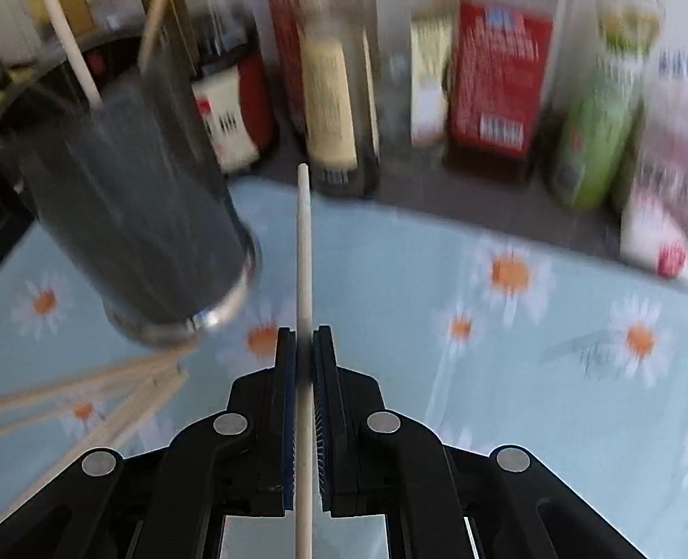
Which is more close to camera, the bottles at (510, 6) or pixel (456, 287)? the bottles at (510, 6)
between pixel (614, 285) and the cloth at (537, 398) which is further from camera pixel (614, 285)
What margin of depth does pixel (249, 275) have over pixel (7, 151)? about 15.1 cm
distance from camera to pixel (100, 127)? about 13.2 cm
